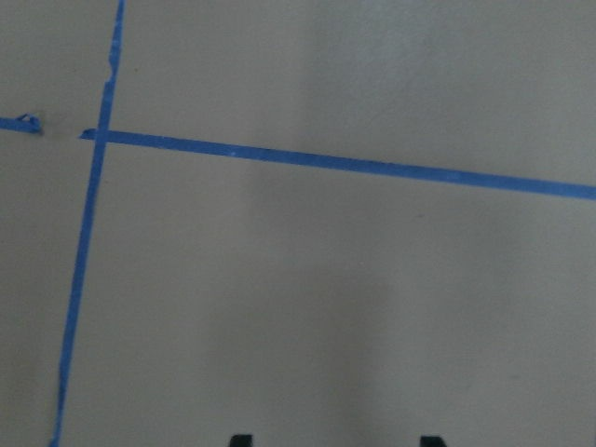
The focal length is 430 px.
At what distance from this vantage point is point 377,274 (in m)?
0.321

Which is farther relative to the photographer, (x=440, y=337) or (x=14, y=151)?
(x=14, y=151)

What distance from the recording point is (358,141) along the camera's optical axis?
32.7 cm

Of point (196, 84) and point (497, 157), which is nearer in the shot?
point (497, 157)

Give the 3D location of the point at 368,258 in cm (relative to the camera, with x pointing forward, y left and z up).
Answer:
(32.2, -5.2, -2.7)

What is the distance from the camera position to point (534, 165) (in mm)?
311

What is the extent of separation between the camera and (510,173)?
313 mm

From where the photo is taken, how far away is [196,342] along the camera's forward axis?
334mm

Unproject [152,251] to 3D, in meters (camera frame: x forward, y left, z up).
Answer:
(0.343, 0.117, -0.024)

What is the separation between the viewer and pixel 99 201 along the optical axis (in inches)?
13.78

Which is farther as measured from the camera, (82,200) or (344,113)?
(82,200)

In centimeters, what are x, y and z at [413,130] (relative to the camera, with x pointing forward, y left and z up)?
(32.2, -8.6, 6.8)

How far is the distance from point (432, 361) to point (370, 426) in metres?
0.066

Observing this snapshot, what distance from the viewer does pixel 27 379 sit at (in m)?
0.350

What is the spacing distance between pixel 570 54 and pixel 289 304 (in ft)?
0.907

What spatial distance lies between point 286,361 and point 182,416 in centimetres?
9.3

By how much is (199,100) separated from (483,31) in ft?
0.731

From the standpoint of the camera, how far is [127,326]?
1.122 ft

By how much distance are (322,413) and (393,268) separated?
12.0 cm

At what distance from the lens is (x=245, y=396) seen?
0.328m

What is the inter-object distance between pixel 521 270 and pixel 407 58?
0.583 ft
